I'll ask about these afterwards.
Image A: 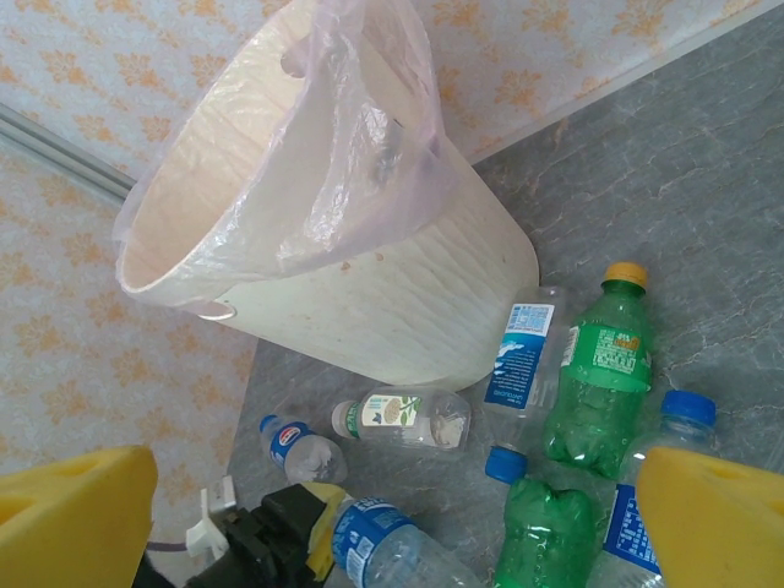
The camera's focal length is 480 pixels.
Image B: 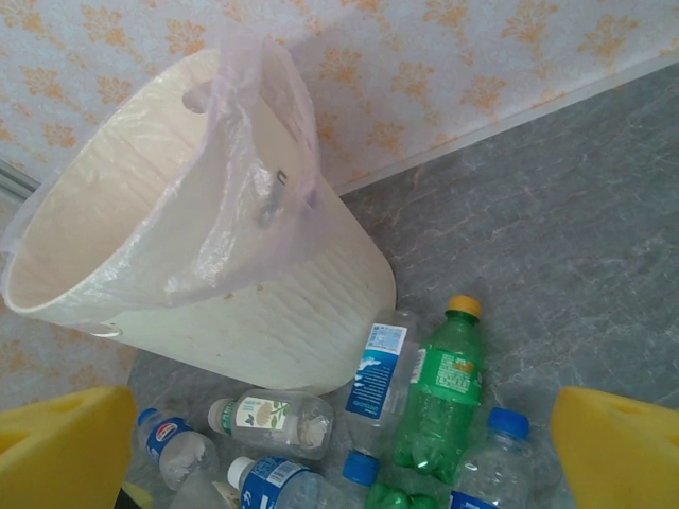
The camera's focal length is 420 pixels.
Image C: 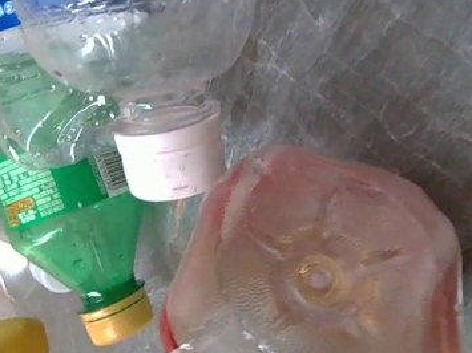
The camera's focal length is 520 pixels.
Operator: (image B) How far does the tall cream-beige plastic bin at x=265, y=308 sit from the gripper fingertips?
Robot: 24.7cm.
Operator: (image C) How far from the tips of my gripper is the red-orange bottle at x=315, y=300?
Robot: 1.1cm.
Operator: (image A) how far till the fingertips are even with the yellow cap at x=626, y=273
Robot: 26.6cm.
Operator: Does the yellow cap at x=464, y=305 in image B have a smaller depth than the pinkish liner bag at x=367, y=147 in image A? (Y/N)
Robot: N.
